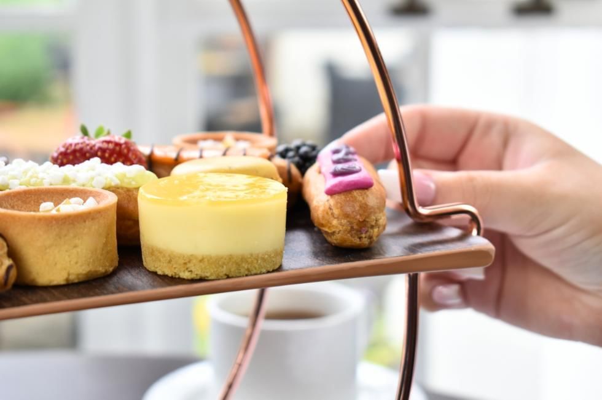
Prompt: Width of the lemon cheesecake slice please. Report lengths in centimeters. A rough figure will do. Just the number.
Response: 5

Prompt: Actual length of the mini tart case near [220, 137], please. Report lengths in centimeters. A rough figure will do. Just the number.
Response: 5

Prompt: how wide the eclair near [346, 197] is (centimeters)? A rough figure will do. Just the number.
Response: 3

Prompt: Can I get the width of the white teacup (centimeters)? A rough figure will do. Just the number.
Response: 8

